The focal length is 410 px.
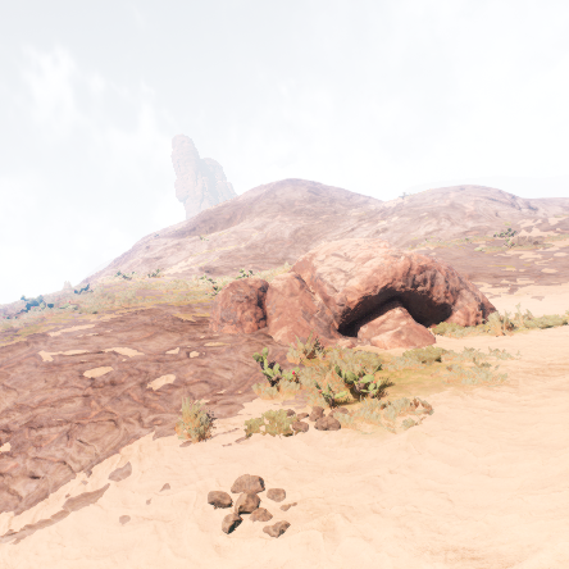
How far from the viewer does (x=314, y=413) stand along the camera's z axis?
188 inches

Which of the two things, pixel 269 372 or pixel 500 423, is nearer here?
pixel 500 423

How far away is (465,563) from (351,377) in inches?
127

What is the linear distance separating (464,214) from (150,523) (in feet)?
89.0

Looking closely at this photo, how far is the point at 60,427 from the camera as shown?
5224mm

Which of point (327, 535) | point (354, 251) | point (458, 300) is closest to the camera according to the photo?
point (327, 535)

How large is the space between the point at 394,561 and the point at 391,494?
0.78 metres

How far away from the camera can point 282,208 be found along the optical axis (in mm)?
40136

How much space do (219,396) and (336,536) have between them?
3.42m

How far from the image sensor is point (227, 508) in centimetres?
338

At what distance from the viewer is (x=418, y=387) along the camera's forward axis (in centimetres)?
534

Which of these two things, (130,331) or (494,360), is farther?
(130,331)

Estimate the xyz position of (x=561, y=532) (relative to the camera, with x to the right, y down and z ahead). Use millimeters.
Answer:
(1385, 1245, 2191)

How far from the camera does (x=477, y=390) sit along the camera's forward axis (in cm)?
480

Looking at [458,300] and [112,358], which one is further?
[458,300]

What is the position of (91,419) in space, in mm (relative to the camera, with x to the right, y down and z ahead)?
(-2605, 1817, 5387)

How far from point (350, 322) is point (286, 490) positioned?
15.7 ft

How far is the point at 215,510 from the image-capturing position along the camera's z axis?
3.43 meters

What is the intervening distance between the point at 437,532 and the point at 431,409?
2.20 metres

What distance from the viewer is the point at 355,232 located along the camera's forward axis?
28575 mm

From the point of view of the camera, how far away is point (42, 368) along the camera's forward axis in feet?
21.6

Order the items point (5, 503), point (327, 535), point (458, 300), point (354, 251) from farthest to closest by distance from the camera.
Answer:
point (354, 251), point (458, 300), point (5, 503), point (327, 535)

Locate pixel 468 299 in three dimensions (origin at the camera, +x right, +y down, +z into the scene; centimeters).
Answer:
(350, 28, 815)
